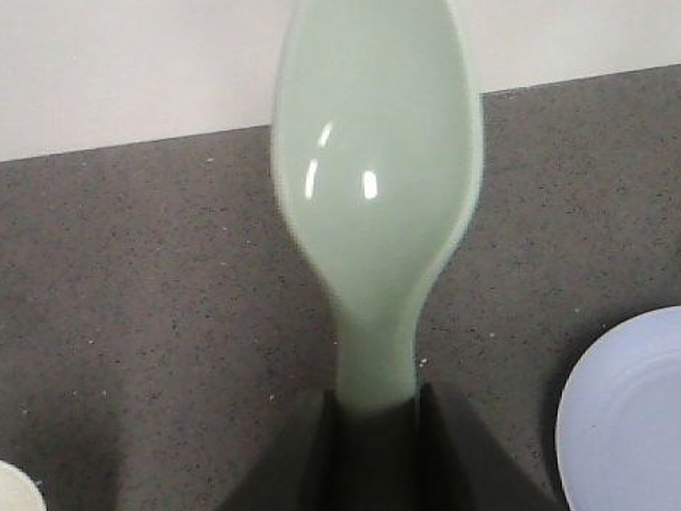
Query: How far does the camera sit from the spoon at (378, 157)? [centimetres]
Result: 13.4 centimetres.
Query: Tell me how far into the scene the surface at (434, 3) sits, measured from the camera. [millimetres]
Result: 129 millimetres.
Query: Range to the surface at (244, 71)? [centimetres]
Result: 62.2 centimetres.
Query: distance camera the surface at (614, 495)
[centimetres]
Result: 42.7 centimetres.
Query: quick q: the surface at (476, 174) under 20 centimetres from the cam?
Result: Yes.
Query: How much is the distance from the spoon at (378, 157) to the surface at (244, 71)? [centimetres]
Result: 51.5 centimetres.
